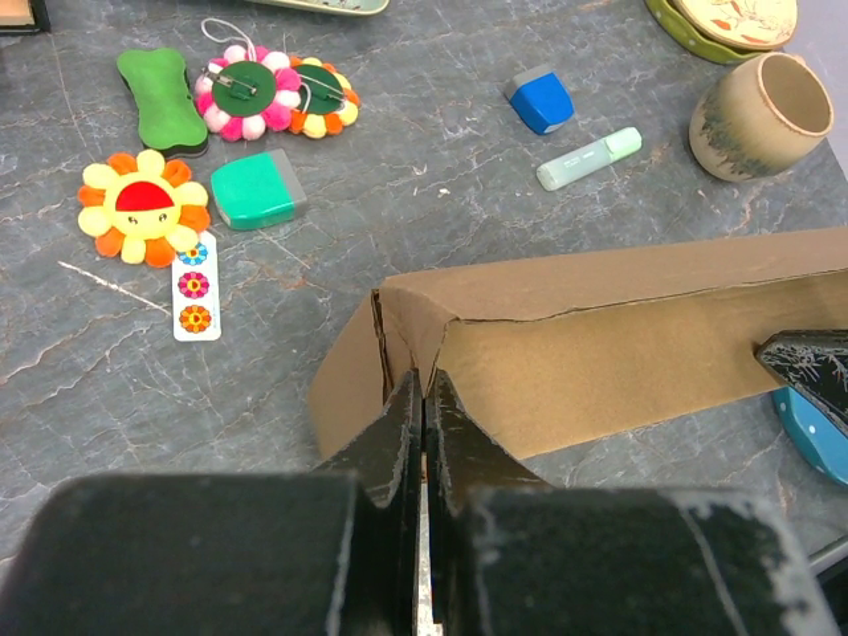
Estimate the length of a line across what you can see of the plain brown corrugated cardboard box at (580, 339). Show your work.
True span: about 6.5 cm
Edges: (571, 254), (591, 439)
Span in the image = sqrt((591 - 571)^2 + (439 - 254)^2) = 186 px
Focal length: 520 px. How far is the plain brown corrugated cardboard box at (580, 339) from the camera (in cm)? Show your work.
Depth = focal length * true span / span in the image = 520 * 6.5 / 186 = 18.2 cm
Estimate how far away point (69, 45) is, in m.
0.333
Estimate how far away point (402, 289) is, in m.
0.153
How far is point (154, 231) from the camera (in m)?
0.303
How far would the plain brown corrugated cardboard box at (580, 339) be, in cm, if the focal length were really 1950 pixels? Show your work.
Depth = focal length * true span / span in the image = 1950 * 6.5 / 186 = 68.1 cm
